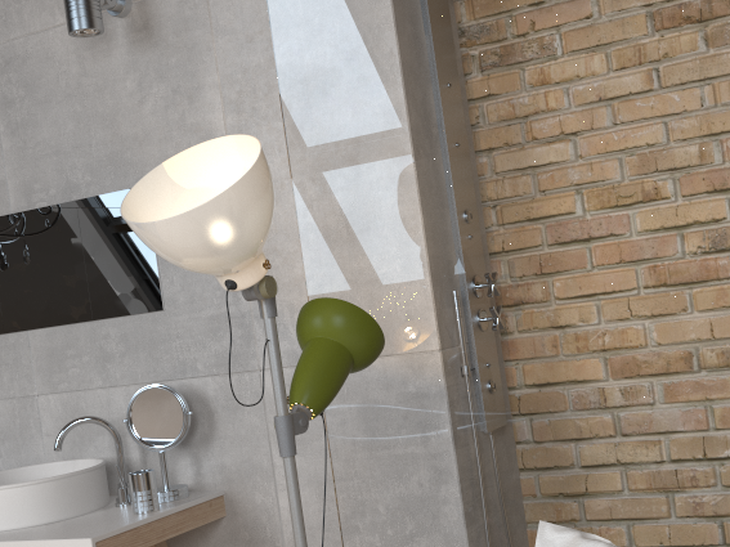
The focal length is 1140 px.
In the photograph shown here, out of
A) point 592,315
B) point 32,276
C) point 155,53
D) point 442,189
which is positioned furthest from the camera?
point 32,276

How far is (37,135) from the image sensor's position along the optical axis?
3642 millimetres

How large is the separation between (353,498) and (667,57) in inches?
43.5

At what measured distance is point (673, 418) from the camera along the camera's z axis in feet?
6.86

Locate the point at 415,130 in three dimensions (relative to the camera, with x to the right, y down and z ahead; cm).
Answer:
(10, -29, 232)

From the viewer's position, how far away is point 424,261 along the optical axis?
2321mm

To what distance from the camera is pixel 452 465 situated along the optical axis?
7.59 feet

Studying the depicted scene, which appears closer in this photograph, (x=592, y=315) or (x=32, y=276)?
(x=592, y=315)

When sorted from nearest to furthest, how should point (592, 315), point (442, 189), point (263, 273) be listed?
point (263, 273), point (592, 315), point (442, 189)

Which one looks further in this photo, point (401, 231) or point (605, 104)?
point (401, 231)

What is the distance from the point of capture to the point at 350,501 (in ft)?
7.97

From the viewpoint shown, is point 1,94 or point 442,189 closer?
point 442,189

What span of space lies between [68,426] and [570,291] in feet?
5.97

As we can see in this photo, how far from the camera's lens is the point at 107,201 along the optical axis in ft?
11.5

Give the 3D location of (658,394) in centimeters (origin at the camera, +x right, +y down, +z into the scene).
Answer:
(55, 23, 210)

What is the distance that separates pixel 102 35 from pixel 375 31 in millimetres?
1427

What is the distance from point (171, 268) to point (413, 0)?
1405mm

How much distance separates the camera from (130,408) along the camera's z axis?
3.34 metres

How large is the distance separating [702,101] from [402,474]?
3.14 ft

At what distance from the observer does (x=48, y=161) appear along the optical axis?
11.9 feet

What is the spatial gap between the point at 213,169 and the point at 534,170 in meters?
0.62

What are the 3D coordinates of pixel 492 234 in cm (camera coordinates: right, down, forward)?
(25, -8, 225)

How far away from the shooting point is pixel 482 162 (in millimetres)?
2251
